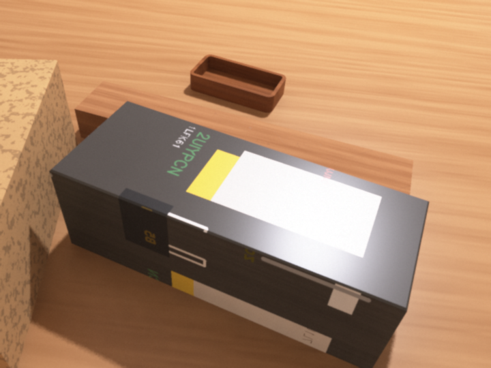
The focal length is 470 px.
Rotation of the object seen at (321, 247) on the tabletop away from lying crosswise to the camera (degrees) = 23°
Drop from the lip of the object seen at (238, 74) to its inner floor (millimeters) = 11 millimetres
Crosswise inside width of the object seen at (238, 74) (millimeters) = 28 millimetres
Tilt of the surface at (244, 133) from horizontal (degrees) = 0°
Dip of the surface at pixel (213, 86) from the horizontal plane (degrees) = 90°
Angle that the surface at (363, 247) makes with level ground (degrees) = 0°
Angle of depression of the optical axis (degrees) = 45°
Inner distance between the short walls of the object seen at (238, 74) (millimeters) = 61 millimetres
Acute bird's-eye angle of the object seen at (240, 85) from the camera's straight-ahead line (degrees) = 71°
